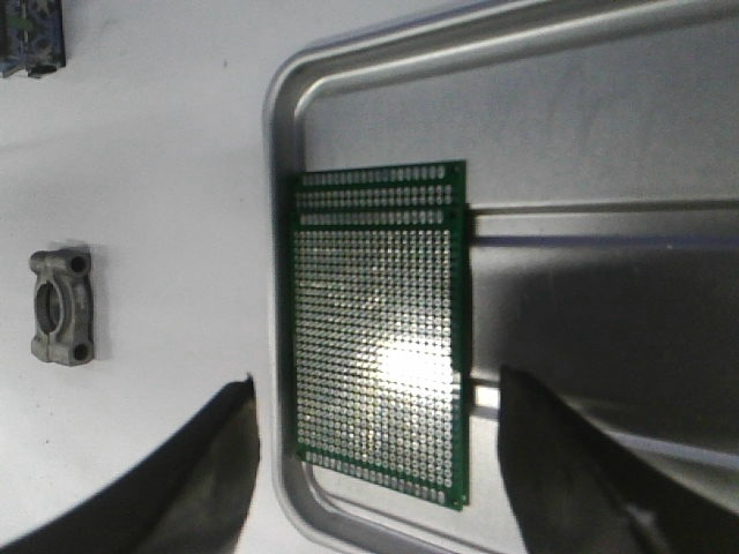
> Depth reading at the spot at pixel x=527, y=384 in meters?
The z-distance from the camera to the spot at pixel x=527, y=384 is 0.106 m.
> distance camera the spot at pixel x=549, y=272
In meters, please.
The distance from the camera to the spot at pixel x=549, y=272 is 0.133 m.
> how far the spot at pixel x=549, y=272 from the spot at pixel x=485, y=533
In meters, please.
In the real scene, the spot at pixel x=549, y=272 and the spot at pixel x=485, y=533 are separated by 0.071 m, point to point.
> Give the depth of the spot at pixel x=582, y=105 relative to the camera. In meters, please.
The spot at pixel x=582, y=105 is at a depth of 0.126 m.
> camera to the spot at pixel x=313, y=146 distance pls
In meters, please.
The depth at the spot at pixel x=313, y=146 is 0.174 m.
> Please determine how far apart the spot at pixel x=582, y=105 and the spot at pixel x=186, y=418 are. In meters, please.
In the real scene, the spot at pixel x=582, y=105 and the spot at pixel x=186, y=418 are separated by 0.185 m, point to point.
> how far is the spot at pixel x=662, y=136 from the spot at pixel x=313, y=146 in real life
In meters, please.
The direct distance between the spot at pixel x=313, y=146 and the spot at pixel x=662, y=136 works out to 0.096 m.
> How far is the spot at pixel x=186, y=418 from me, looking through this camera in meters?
The camera sees the spot at pixel x=186, y=418 at a depth of 0.229 m.
